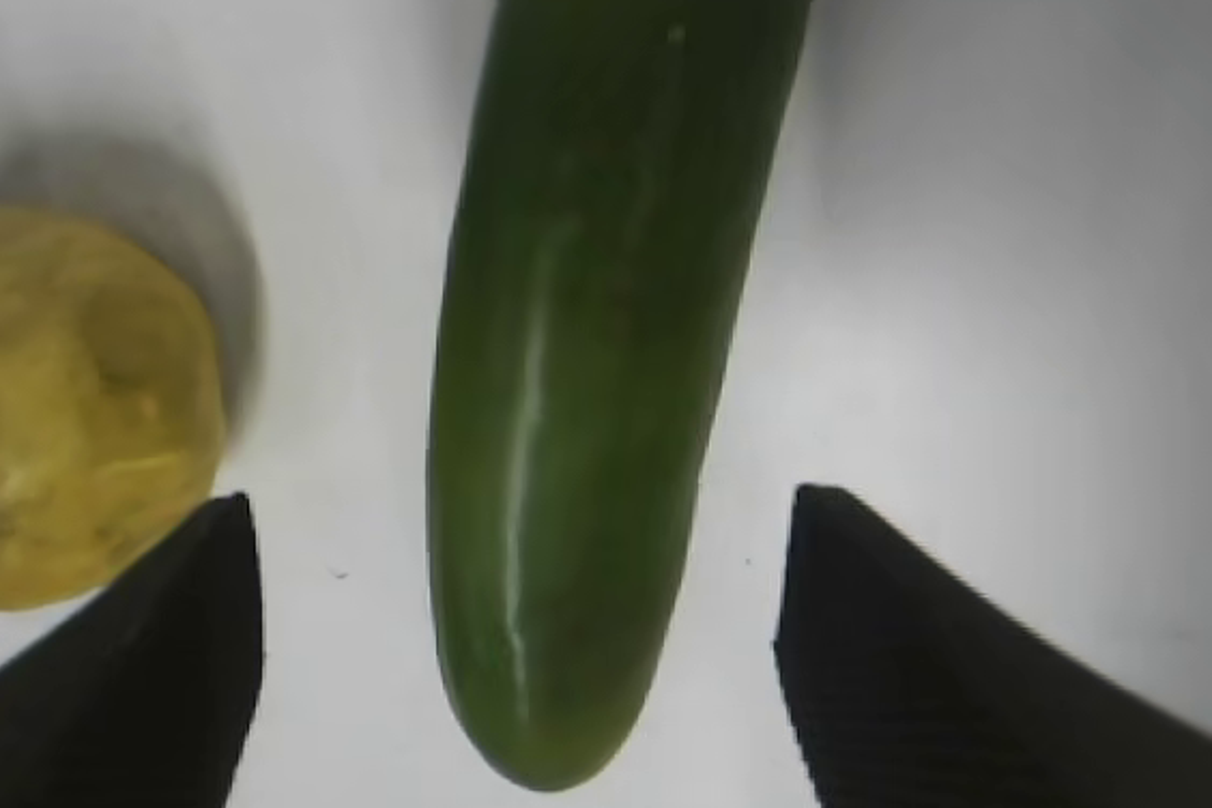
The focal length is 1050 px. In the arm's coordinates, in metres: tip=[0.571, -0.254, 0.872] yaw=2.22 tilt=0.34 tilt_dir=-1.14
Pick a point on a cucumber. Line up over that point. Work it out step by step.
Cucumber: pixel (611, 297)
Where the gripper would land: (600, 424)
Offset right in the picture ≈ 0.001 m
Offset up in the picture ≈ 0.019 m
Picture right, in the arm's axes = (cos(yaw), sin(yaw)) = (cos(2.22), sin(2.22)) = (-0.605, 0.797)
Picture up, in the arm's axes = (-sin(yaw), cos(yaw)) = (-0.797, -0.605)
Move = offset right · picture right + offset up · picture up = 0.001 · (-0.605, 0.797) + 0.019 · (-0.797, -0.605) = (-0.016, -0.011) m
Target = tip + move = (0.571, -0.254) + (-0.016, -0.011) = (0.555, -0.265) m
Distance to move = √((-0.016)² + (-0.011)²) = 0.019 m
Lined up before moving (within 0.02 m)? 0.019 < 0.02, so yes
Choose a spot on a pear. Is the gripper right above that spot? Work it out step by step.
Pear: pixel (9, 415)
Where the gripper would land: (600, 424)
Offset right in the picture ≈ -0.093 m
Offset up in the picture ≈ -0.005 m
Picture right, in the arm's axes = (cos(yaw), sin(yaw)) = (cos(2.22), sin(2.22)) = (-0.605, 0.797)
Picture up, in the arm's axes = (-sin(yaw), cos(yaw)) = (-0.797, -0.605)
Move = offset right · picture right + offset up · picture up = -0.093 · (-0.605, 0.797) + (-0.005) · (-0.797, -0.605) = (0.060, -0.071) m
Target = tip + move = (0.571, -0.254) + (0.060, -0.071) = (0.631, -0.325) m
Distance to move = √(0.060² + (-0.071)²) = 0.093 m
Lined up (within 0.02 m)? 0.093 ≥ 0.02, so no
